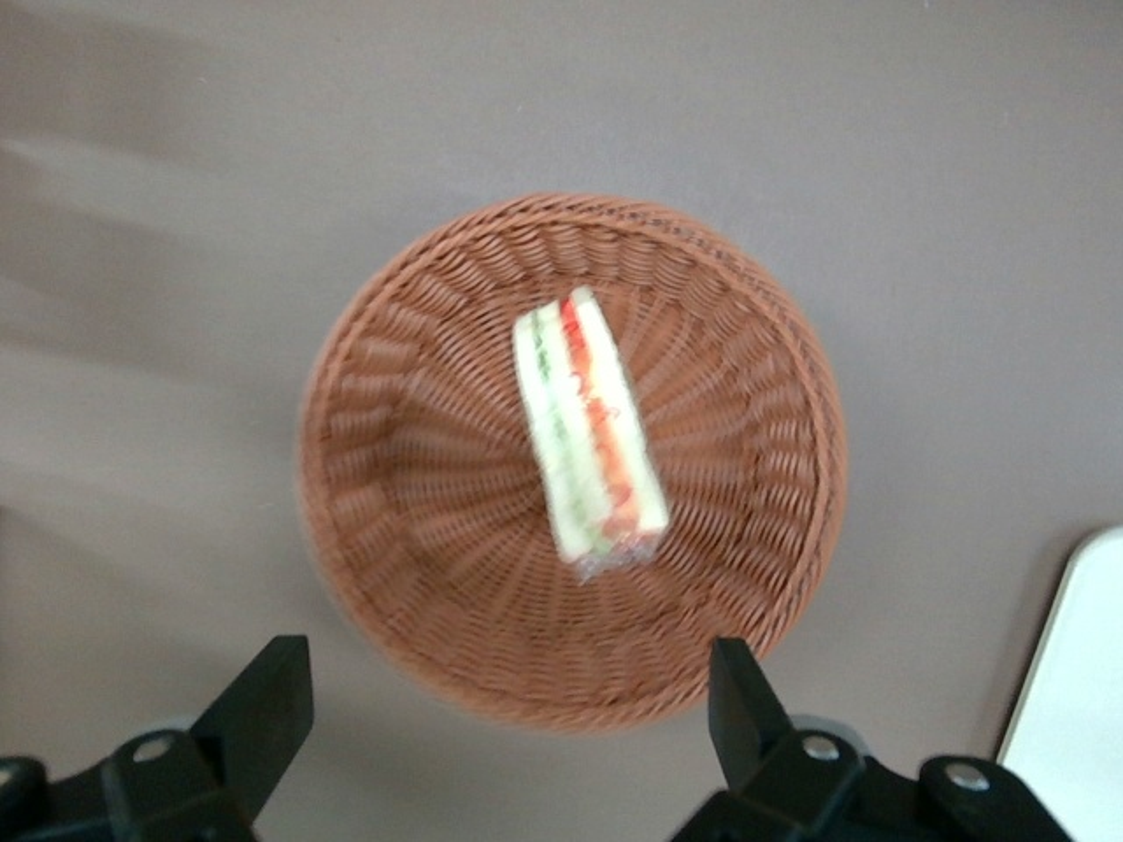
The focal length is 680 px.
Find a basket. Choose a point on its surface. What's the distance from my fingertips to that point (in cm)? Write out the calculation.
Where the fingertips would meet: at (515, 648), depth ≈ 16.3 cm
Basket: at (474, 474), depth ≈ 40.6 cm
Forward = object depth − fingertip depth = 40.6 − 16.3 = 24.3 cm
Right of the fingertips ≈ -4.2 cm
Down from the fingertips ≈ -2.6 cm
Distance = √(forward² + right² + down²) = √(24.3² + (-4.2)² + (-2.6)²) = 24.8 cm
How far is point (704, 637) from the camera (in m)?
0.390
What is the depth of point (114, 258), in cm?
40.6
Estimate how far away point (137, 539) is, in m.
0.430
